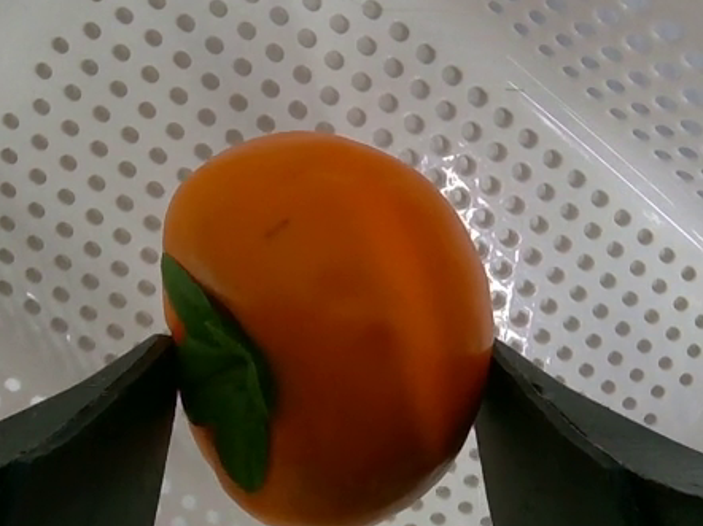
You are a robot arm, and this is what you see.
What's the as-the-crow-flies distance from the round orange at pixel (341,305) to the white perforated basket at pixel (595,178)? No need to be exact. around 15 centimeters
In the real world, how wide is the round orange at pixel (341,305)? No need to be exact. around 7 centimeters
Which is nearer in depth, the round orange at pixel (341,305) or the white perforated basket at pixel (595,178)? the round orange
